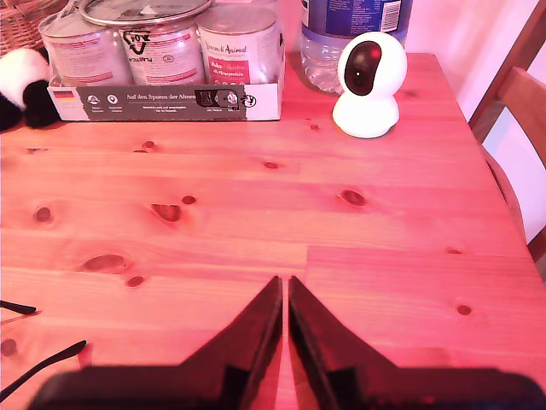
What's the depth of the spot at 357,130 in this frame in m? No need to be exact. Format: JSON Answer: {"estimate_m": 0.49}
Now find how far the spot at 415,49 is from the spot at 357,130. (Unit: m) No need to be exact. Format: JSON Answer: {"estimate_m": 0.29}
Depth reading at the spot at 146,120 in m? No need to be exact. Format: JSON Answer: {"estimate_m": 0.54}
